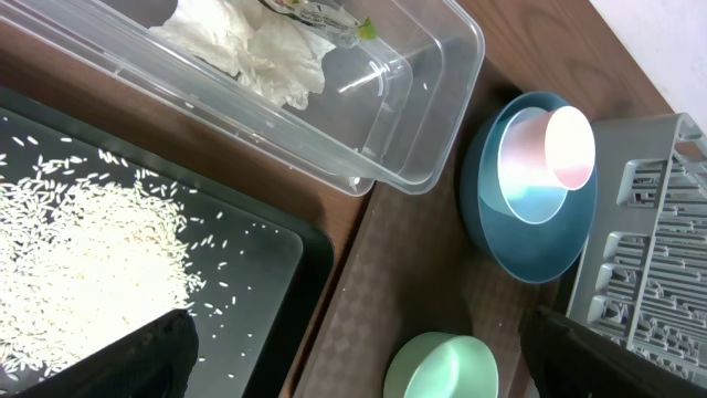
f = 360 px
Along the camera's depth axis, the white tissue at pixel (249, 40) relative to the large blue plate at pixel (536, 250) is closer.
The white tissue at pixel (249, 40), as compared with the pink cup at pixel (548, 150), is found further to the left in the image.
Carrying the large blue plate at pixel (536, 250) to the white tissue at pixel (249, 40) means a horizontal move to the left in the frame.
